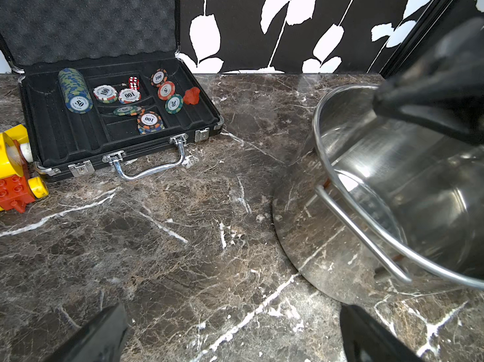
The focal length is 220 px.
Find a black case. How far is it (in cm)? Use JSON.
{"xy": [77, 143], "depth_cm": 34.6}
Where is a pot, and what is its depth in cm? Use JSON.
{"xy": [396, 209], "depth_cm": 40.1}
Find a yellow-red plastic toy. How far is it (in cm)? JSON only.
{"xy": [0, 185], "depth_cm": 27.7}
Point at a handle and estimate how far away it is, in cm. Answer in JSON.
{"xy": [399, 273], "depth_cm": 16.7}
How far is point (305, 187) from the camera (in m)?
0.248
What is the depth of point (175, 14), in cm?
43.9
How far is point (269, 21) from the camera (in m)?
0.532
